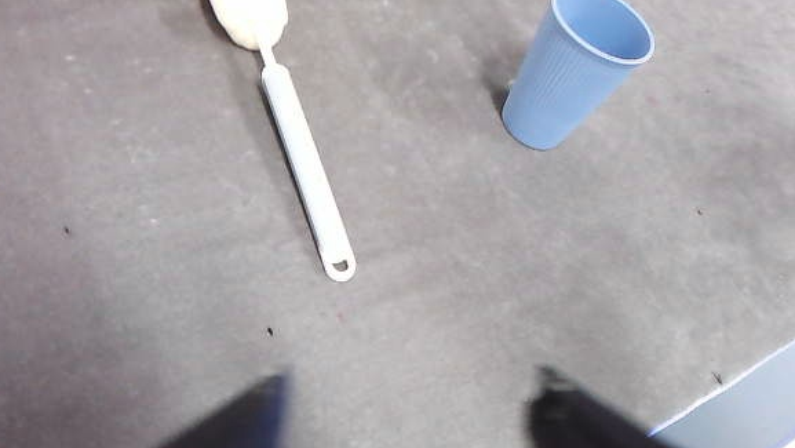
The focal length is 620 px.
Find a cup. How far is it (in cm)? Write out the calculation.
Location: (554, 79)
Opposite edges: (536, 33), (601, 102)
Size in the image = sqrt((601 - 536)**2 + (102 - 33)**2) = 95 px
True size ~ 7.0 cm
Distance = focal length * true size / size in the image = 620 * 7.0 / 95 = 45.7 cm
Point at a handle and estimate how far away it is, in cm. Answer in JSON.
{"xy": [336, 254], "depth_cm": 38.7}
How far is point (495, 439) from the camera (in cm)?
37.0
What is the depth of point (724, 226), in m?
0.548
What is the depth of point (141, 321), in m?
0.334
